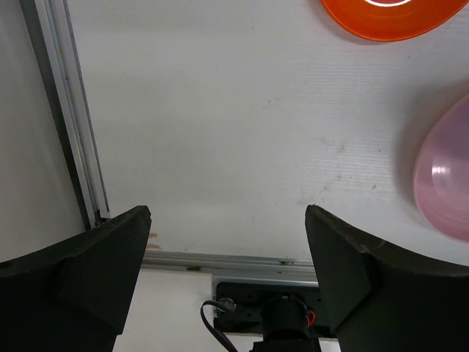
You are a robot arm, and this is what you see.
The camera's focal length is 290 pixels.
Check whether the orange plate seen at (374, 20) sits less than 5 inches away from the jaw tips. (yes/no)
Answer:
No
Fingertips to the pink plate seen at (442, 166): how far?
Answer:
11.5 inches
